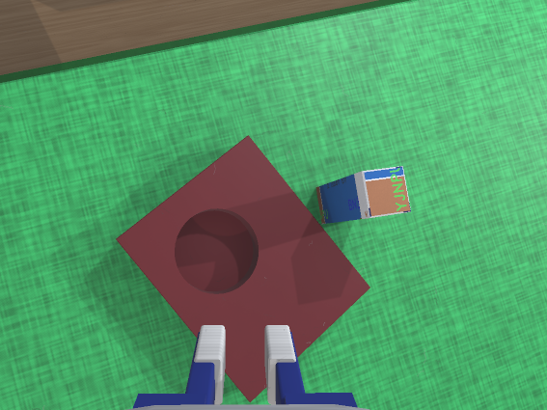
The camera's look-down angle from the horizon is 75 degrees.
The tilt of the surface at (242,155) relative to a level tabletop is 0 degrees.
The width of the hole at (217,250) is 50 millimeters.
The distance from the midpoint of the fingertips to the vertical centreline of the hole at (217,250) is 31 millimeters.
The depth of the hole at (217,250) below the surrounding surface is 16 millimeters.
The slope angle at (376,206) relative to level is 0 degrees.
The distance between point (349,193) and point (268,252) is 60 millimeters.
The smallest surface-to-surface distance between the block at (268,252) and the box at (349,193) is 9 millimeters.
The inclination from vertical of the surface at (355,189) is 0 degrees.
